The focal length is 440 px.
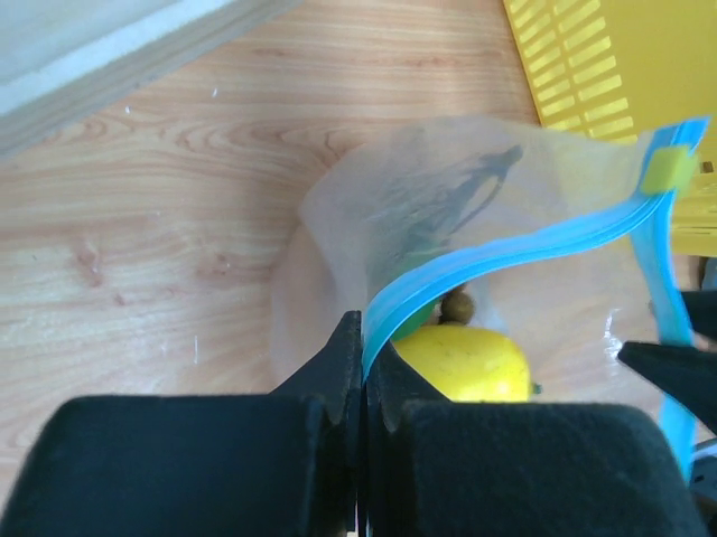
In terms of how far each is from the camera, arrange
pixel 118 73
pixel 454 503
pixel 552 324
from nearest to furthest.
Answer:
pixel 454 503 < pixel 118 73 < pixel 552 324

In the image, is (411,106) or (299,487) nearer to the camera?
(299,487)

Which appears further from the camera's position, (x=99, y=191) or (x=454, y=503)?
(x=99, y=191)

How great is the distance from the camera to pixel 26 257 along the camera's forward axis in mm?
298

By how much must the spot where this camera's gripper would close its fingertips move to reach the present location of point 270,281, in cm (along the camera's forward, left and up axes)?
(20.4, 7.6, 1.1)

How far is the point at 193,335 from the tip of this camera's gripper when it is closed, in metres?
0.228

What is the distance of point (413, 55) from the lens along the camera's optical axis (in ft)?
1.295

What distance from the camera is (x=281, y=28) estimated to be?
1.166 ft

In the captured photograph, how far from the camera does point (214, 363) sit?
339mm

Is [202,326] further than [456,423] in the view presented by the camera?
Yes

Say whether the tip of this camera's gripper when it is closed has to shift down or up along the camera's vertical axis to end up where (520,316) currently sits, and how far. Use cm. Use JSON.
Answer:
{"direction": "down", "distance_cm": 2.5}

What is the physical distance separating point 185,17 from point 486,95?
0.894 ft

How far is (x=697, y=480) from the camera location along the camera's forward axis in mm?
505

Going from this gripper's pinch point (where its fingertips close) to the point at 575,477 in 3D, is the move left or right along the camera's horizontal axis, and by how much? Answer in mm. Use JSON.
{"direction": "right", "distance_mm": 16}

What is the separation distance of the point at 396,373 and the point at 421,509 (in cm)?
6.3

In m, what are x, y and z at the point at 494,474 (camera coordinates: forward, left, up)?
(0.031, -0.009, -0.014)

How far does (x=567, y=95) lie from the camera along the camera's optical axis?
38.4cm

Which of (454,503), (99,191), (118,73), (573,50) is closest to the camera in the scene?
(454,503)

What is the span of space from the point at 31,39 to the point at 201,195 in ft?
0.482

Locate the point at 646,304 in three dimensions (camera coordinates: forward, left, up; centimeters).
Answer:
(49.1, -32.0, -3.7)

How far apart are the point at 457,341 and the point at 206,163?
250 millimetres

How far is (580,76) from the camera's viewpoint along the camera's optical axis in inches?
14.31

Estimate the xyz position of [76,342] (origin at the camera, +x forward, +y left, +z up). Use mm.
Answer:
(308, 205, -50)

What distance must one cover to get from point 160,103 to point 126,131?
0.033 meters

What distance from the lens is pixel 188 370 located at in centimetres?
33.3

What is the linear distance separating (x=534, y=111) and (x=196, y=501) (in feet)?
1.586

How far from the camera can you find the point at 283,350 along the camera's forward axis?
35.6 centimetres
